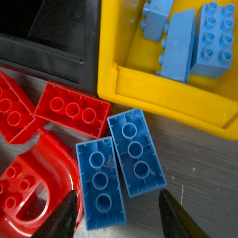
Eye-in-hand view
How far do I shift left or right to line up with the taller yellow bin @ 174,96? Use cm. 4.2 right
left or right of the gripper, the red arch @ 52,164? left
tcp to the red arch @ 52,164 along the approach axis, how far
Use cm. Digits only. 3.1
